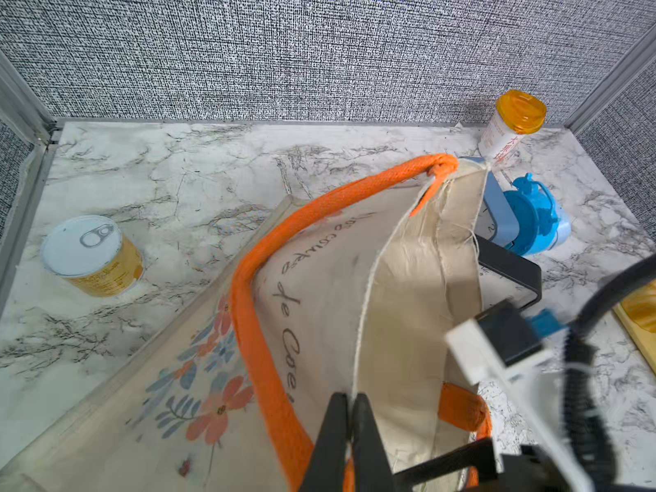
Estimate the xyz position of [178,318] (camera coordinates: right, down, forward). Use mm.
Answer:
(-184, 85, 352)

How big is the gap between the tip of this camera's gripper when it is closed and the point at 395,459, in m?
0.121

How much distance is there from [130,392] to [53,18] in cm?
46.9

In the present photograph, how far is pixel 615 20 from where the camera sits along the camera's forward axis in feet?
1.718

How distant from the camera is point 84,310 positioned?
0.346 m

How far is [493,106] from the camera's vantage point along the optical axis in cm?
64.3

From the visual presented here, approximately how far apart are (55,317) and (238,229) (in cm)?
22.5

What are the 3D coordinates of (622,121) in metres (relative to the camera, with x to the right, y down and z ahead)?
(0.706, -0.280, 0.622)

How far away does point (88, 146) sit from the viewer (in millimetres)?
458

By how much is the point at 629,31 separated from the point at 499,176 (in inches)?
15.59

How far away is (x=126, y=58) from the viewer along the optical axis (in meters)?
0.447

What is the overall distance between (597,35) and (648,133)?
0.238m

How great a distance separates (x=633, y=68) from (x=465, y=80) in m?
0.400

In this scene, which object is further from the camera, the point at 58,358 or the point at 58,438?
the point at 58,358

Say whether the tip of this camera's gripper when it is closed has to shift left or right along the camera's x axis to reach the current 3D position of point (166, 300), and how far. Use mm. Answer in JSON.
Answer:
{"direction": "left", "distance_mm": 211}

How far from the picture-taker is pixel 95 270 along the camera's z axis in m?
0.313

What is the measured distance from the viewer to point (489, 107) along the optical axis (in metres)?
0.643

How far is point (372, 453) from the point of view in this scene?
66mm

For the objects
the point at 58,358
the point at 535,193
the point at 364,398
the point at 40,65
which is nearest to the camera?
the point at 364,398

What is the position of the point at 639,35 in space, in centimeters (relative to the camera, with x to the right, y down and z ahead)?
(66.9, -42.4, 55.8)

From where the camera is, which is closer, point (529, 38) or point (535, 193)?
point (535, 193)

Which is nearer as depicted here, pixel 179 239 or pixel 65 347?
pixel 65 347

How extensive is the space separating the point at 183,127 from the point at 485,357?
557 mm

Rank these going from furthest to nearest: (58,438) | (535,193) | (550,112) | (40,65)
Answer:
(550,112) > (40,65) > (535,193) > (58,438)

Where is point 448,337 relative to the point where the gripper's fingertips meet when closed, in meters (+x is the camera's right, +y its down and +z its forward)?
(0.060, -0.006, 0.051)

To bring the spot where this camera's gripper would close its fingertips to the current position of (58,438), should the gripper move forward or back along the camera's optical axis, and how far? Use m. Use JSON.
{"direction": "forward", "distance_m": 0.189}

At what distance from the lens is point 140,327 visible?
345mm
